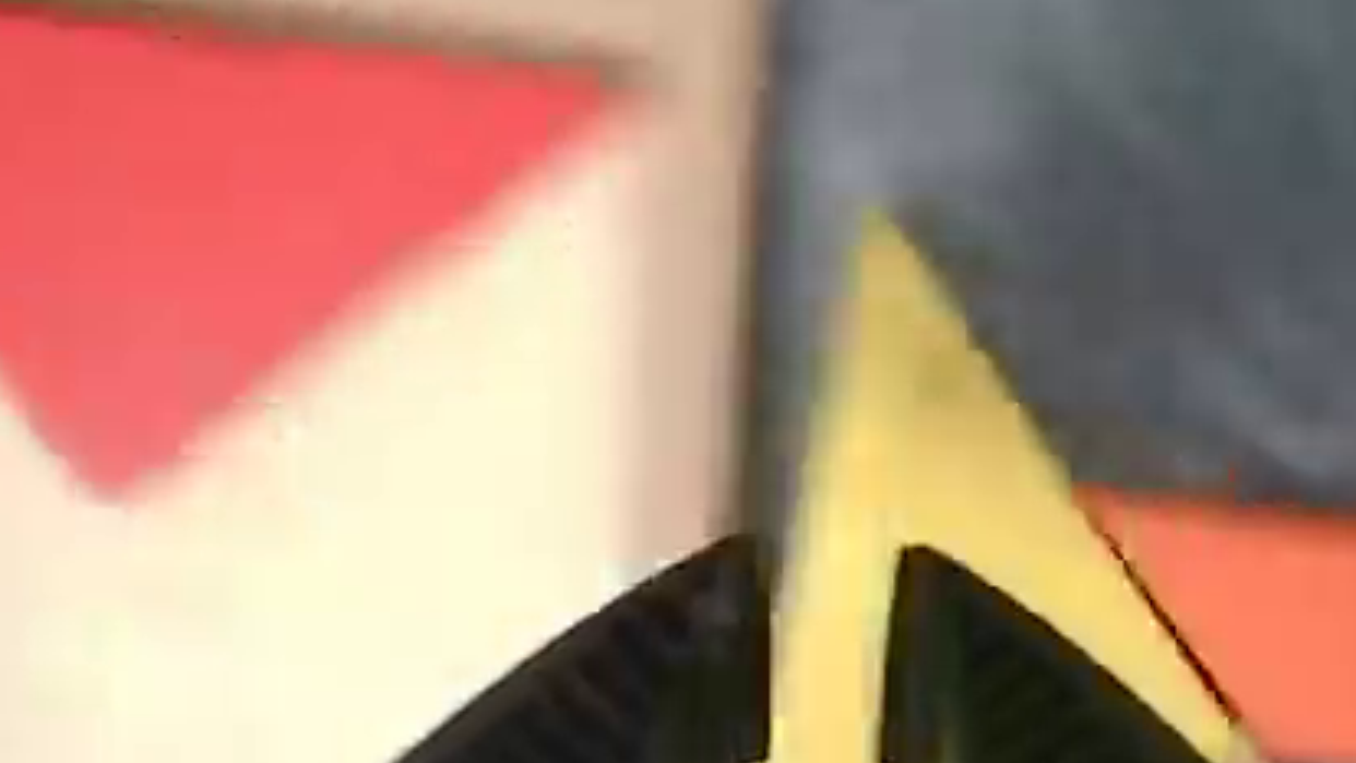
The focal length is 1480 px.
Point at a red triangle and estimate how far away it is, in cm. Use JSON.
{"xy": [135, 211], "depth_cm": 15.6}
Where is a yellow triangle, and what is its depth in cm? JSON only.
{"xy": [931, 456], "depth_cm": 16.0}
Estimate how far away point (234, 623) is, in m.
0.166
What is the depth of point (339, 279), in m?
0.157
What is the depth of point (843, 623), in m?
0.165
